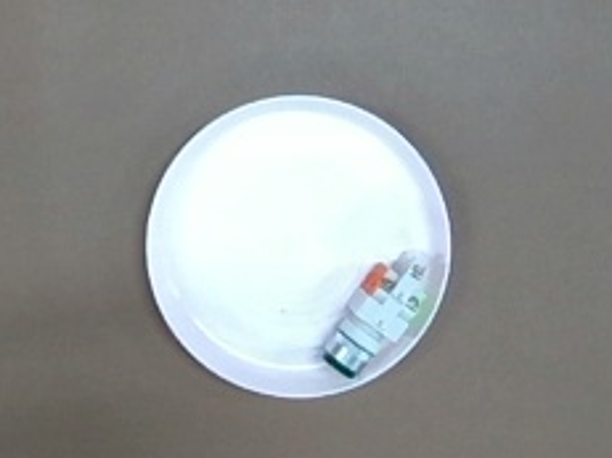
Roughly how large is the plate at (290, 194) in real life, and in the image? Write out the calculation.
True size ≈ 18.5 cm
Edge pixels: (298, 96), (298, 398)
Size in pixels = 398 - 96 = 302 px
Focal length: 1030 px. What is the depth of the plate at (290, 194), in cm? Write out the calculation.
Depth = focal length · true size / size in pixels = 1030 · 18.5 / 302 = 63.1 cm
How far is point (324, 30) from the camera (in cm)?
63.7
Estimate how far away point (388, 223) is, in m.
0.632
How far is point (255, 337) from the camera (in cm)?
64.0
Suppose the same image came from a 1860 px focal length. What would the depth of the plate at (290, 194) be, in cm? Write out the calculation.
Depth = focal length · true size / size in pixels = 1860 · 18.5 / 302 = 113.9 cm
